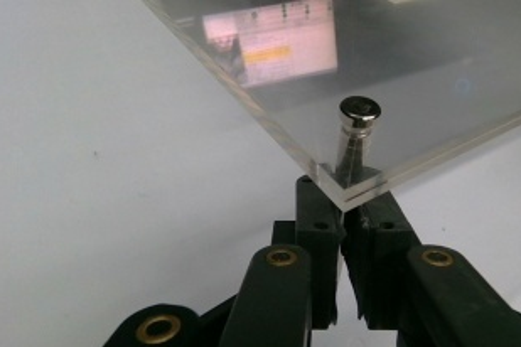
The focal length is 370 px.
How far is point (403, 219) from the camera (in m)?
0.087
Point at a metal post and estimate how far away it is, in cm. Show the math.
Position in the image: (353, 140)
Edge pixels: (354, 183), (361, 96)
Apparent span = sqrt((361 - 354)^2 + (183 - 96)^2) = 87 px
True span: about 2.3 cm
Depth = focal length * true span / apparent span = 370 * 2.3 / 87 = 9.8 cm
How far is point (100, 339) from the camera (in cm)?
12.3
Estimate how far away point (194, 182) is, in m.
0.162
